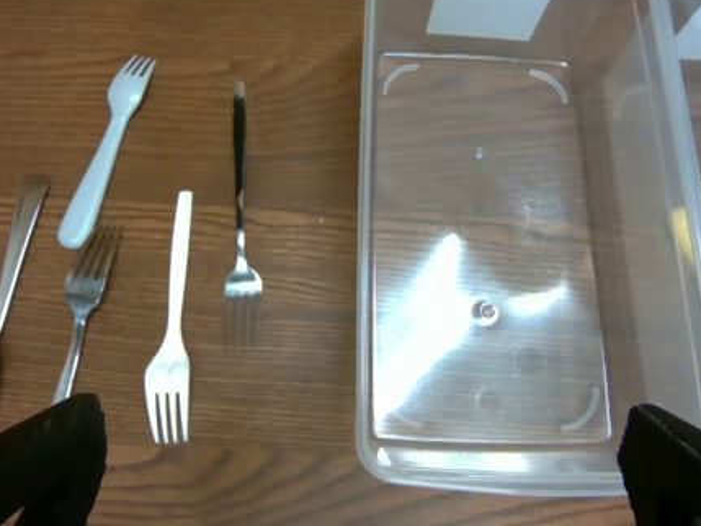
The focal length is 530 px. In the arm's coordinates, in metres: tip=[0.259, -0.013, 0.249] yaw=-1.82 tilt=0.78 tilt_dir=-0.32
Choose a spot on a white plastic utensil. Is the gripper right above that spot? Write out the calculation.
White plastic utensil: at (129, 82)
Spot straight below the gripper: (338, 414)
Error right in the picture ≈ -0.161 m
Error up in the picture ≈ 0.232 m
Picture right, in the arm's axes = (cos(yaw), sin(yaw)) = (cos(-1.82), sin(-1.82)) = (-0.247, -0.969)
Picture up, in the arm's axes = (-sin(yaw), cos(yaw)) = (0.969, -0.247)
Move = error right · picture right + error up · picture up = -0.161 · (-0.247, -0.969) + 0.232 · (0.969, -0.247) = (0.265, 0.099) m
New position = tip + move = (0.259, -0.013) + (0.265, 0.099) = (0.524, 0.086) m
Distance to move = √(0.265² + 0.099²) = 0.283 m
Lined up (within 0.02 m)? 0.283 ≥ 0.02, so no
